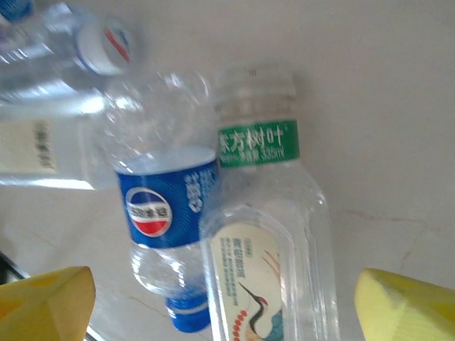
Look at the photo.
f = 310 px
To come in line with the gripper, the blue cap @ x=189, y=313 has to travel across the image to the right.
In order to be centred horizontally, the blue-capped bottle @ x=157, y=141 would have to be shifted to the right.
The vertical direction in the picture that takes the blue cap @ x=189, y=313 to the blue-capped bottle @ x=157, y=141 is up.
